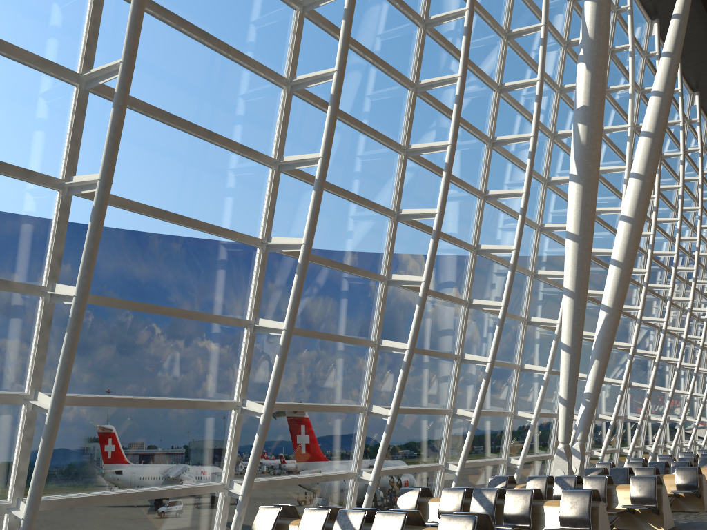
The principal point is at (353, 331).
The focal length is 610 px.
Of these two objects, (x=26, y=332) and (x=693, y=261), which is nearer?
(x=26, y=332)

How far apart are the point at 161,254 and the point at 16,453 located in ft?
8.75

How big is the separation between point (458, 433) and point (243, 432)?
5.69m

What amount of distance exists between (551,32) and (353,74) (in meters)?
7.19

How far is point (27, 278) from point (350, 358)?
16.7ft

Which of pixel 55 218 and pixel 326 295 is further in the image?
pixel 326 295

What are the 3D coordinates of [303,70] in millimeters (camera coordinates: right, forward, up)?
(-709, 8623, 3690)

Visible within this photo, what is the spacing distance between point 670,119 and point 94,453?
21865 mm

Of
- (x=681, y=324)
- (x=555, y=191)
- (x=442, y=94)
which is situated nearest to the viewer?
(x=442, y=94)

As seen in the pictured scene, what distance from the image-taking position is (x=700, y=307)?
27.0 metres

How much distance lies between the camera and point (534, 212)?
14.3m

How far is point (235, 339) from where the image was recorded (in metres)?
8.19

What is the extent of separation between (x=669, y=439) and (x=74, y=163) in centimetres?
2554

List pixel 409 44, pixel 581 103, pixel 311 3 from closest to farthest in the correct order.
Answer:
pixel 311 3 → pixel 409 44 → pixel 581 103

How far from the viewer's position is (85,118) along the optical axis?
645 cm

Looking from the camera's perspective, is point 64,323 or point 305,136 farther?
point 305,136

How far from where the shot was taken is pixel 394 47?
10028 mm

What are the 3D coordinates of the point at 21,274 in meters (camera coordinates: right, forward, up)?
(-3.34, 6.12, 0.57)

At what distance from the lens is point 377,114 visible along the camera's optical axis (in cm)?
987

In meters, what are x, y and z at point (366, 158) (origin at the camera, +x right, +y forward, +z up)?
(0.22, 9.79, 2.78)

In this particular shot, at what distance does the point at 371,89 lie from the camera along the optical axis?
970cm

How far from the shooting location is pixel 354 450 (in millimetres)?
10258

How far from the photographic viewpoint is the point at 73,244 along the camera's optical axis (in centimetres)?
648
